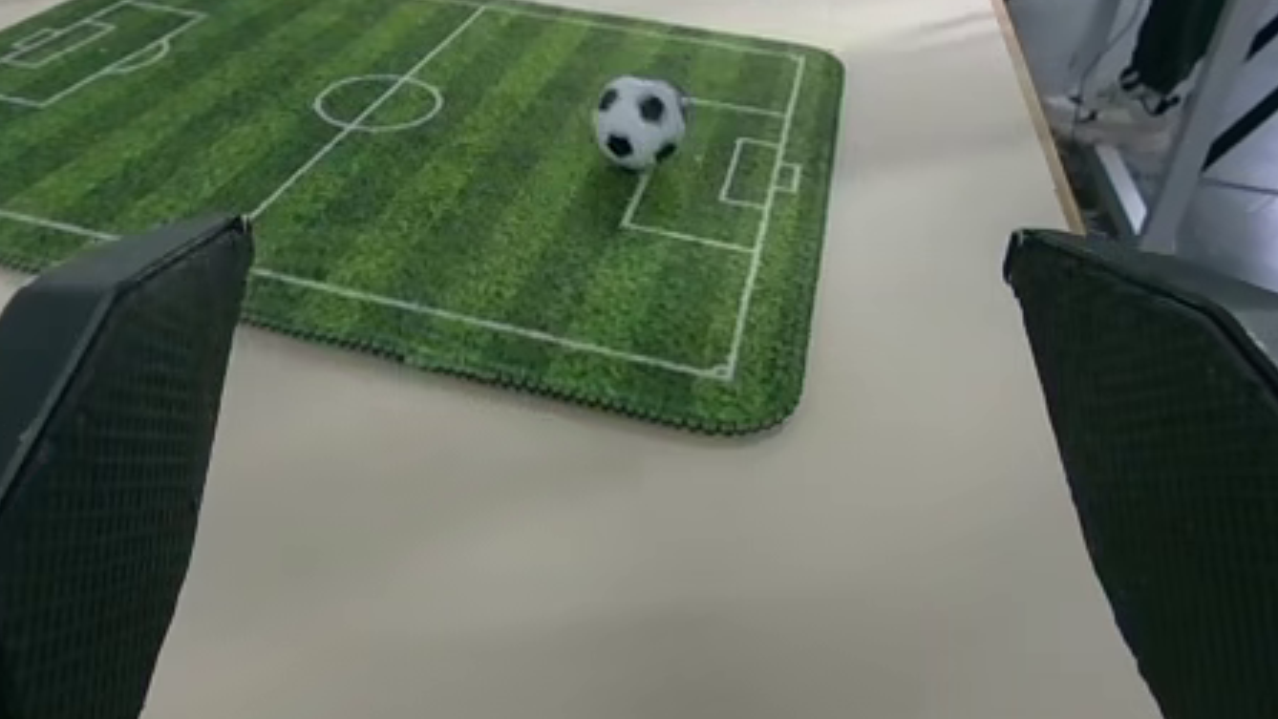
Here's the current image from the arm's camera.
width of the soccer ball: 2.2 centimetres.
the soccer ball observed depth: 26.0 centimetres.
